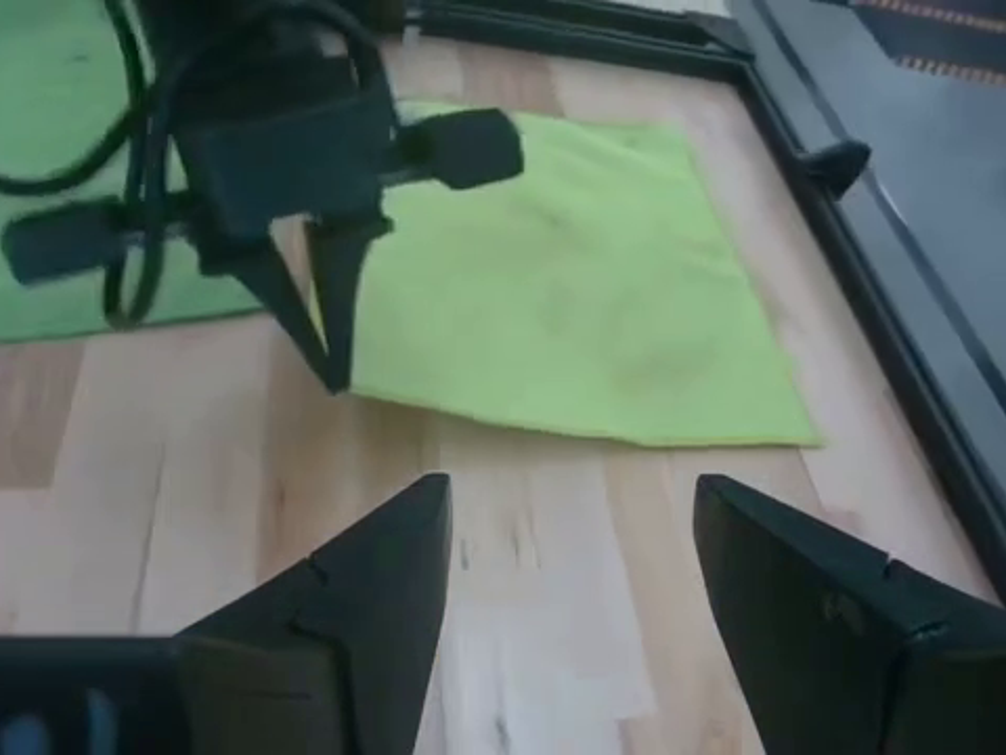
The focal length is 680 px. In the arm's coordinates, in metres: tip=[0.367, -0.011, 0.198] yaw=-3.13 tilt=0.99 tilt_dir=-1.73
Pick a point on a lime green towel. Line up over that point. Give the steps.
Lime green towel: pixel (560, 315)
Where the gripper would land: (402, 714)
Gap right in the image ~ 0.078 m
Gap up in the image ~ 0.230 m
Image right, in the arm's axes = (cos(yaw), sin(yaw)) = (cos(-3.13), sin(-3.13)) = (-1.000, -0.012)
Image up, in the arm's axes = (-sin(yaw), cos(yaw)) = (0.012, -1.000)
Move = gap right * image right + gap up * image up = 0.078 * (-1.000, -0.012) + 0.230 * (0.012, -1.000) = (-0.075, -0.231) m
Goal = tip + move = (0.367, -0.011) + (-0.075, -0.231) = (0.292, -0.242) m
Length of the move = sqrt((-0.075)**2 + (-0.231)**2) = 0.243 m
Lined up to begin with (within 0.02 m)? 0.243 >= 0.02, so no
